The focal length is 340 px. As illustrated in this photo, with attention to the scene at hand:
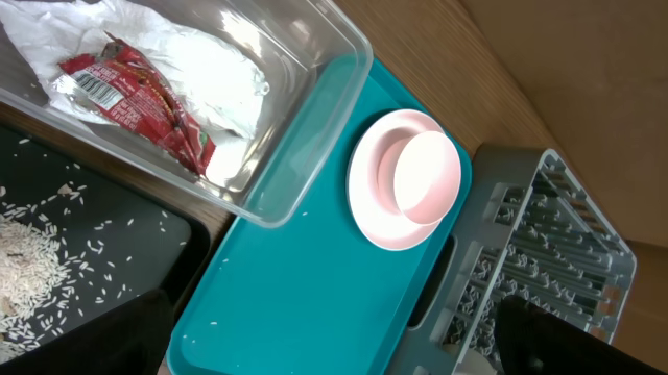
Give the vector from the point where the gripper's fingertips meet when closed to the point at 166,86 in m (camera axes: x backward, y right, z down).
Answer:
(-0.171, -0.133, -0.114)

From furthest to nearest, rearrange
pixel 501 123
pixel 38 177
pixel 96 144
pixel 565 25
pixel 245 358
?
pixel 501 123 → pixel 565 25 → pixel 245 358 → pixel 38 177 → pixel 96 144

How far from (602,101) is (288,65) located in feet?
1.651

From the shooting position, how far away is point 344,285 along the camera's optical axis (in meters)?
0.440

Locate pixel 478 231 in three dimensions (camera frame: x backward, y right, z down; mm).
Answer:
(-492, 208, 63)

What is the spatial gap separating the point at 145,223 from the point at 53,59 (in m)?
0.146

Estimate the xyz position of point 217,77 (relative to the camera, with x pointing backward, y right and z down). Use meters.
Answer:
(-0.300, -0.105, -0.099)

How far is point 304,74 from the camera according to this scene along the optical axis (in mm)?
369

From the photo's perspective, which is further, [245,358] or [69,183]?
[245,358]

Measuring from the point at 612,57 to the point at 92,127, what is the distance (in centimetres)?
61.2

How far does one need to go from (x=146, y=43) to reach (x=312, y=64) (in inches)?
6.46

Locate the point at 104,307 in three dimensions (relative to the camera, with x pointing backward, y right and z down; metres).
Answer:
(-0.303, -0.208, 0.108)

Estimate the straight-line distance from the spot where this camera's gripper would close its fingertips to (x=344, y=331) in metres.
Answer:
0.387

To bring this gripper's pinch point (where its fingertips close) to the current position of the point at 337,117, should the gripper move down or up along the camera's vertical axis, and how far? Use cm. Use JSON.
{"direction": "up", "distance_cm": 9.5}

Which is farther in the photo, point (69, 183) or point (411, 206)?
point (411, 206)

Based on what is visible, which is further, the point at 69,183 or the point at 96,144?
the point at 69,183

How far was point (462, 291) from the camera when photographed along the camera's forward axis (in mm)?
472

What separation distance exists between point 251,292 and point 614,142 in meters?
0.665

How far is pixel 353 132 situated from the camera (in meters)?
0.417

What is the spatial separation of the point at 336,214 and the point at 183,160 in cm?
19.2

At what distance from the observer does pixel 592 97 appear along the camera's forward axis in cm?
53.5

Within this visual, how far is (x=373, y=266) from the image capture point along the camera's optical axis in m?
0.460

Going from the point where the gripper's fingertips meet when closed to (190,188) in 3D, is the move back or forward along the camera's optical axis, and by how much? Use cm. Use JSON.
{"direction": "forward", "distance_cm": 20.3}

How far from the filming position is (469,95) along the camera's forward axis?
1.737ft

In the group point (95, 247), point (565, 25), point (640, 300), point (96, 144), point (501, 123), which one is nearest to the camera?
point (96, 144)

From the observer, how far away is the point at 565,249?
2.427 ft

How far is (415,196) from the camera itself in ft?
1.578
